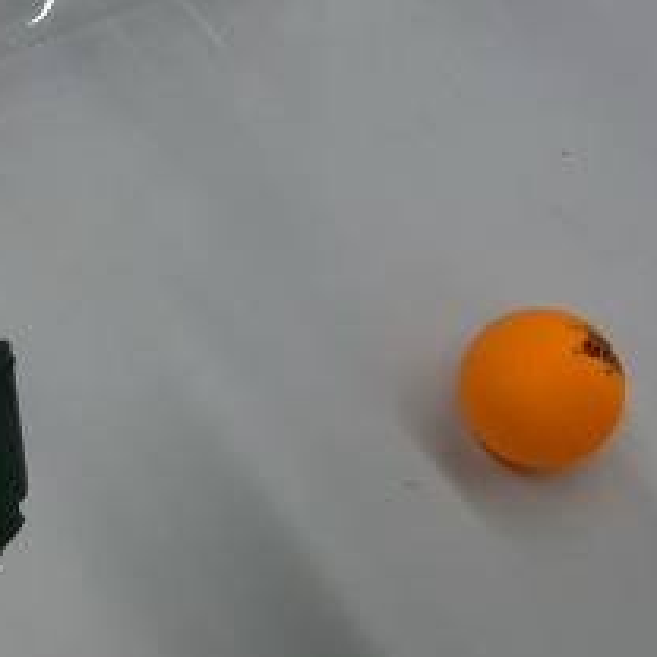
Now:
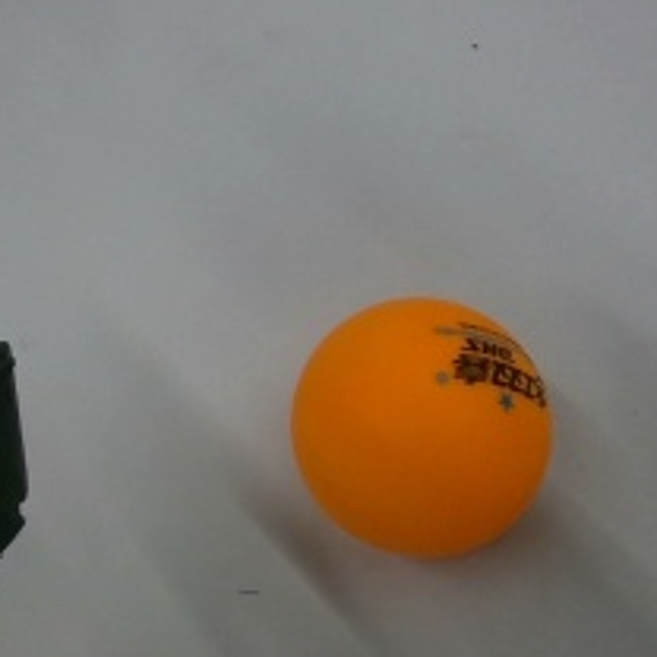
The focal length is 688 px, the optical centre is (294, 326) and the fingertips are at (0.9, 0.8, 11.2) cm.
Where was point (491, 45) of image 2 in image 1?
[576, 152]
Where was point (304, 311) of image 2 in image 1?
[450, 312]
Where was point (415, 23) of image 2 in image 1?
[523, 130]
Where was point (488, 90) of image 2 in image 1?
[573, 183]
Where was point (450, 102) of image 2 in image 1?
[547, 188]
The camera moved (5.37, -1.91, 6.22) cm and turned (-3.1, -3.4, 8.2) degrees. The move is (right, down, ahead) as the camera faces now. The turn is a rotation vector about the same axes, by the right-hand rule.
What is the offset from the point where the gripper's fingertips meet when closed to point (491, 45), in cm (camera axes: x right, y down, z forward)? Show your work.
In image 1: (576, 152)
Lens distortion: small
Without the rotation = (576, 152) rotated by (3.1, 3.4, -8.2) degrees = (598, 63)
Disparity in x = 598 − 491 = 107 px
Pixels from centre = 598 − 294 = 304 px
Depth = (focal length × move right − pixels from centre × move ahead) ÷ disparity = (688 × 5.37 − 304 × 6.22) ÷ 107 = (3694.56 − 1890.88) ÷ 107 = 1803.68 ÷ 107 = 16.9 cm
Right of the camera = (x − centre x) × depth ÷ focal length = (491 − 294) × 16.9 ÷ 688 = 4.8 cm
Down from the camera = (y − centre y) × depth ÷ focal length = (45 − 326) × 16.9 ÷ 688 = -6.9 cm
Offset = (right, down, depth) − fingertips = (4.8, -6.9, 16.9) − (0.9, 0.8, 11.2) = (3.9, -7.7, 5.7) cm
Would the fingertips close on that exact spot? no
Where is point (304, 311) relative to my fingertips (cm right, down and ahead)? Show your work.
In image 1: (450, 312)
Lens distortion: small
Without the rotation = (450, 312) rotated by (3.1, 3.4, -8.2) degrees = (488, 249)
Disparity in x = 488 − 304 = 184 px
Pixels from centre = 488 − 294 = 194 px
Depth = (focal length × move right − pixels from centre × move ahead) ÷ disparity = (688 × 5.37 − 194 × 6.22) ÷ 184 = (3694.56 − 1206.68) ÷ 184 = 2487.88 ÷ 184 = 13.5 cm
Right of the camera = (x − centre x) × depth ÷ focal length = (304 − 294) × 13.5 ÷ 688 = 0.2 cm
Down from the camera = (y − centre y) × depth ÷ focal length = (311 − 326) × 13.5 ÷ 688 = -0.3 cm
Offset = (right, down, depth) − fingertips = (0.2, -0.3, 13.5) − (0.9, 0.8, 11.2) = (-0.7, -1.1, 2.3) cm
Would the fingertips close on that exact spot? no
